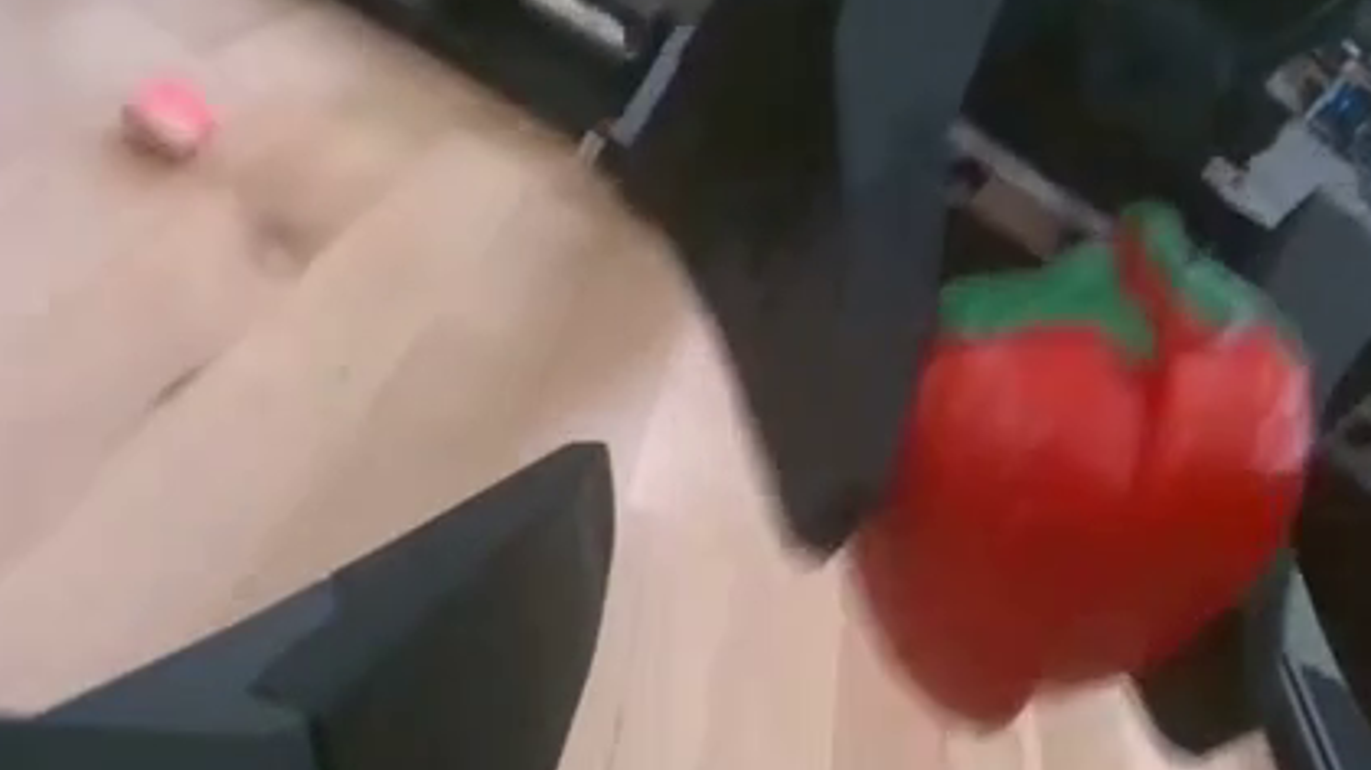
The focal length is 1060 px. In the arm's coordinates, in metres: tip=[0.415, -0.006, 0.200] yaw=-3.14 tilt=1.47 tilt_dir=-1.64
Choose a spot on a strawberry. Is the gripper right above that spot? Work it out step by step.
Strawberry: pixel (1098, 474)
Spot straight below the gripper: (931, 496)
Gap right in the image ~ 0.006 m
Gap up in the image ~ -0.011 m, after correcting for the viewing angle (in raw pixels, the point is above the landing spot)
Image right, in the arm's axes = (cos(yaw), sin(yaw)) = (cos(-3.14), sin(-3.14)) = (-1.000, -0.002)
Image up, in the arm's axes = (-sin(yaw), cos(yaw)) = (0.002, -1.000)
Move = gap right * image right + gap up * image up = 0.006 * (-1.000, -0.002) + (-0.011) * (0.002, -1.000) = (-0.006, 0.011) m
Target = tip + move = (0.415, -0.006) + (-0.006, 0.011) = (0.409, 0.005) m
Length of the move = sqrt((-0.006)**2 + 0.011**2) = 0.013 m
Lined up (within 0.02 m)? 0.013 < 0.02, so yes
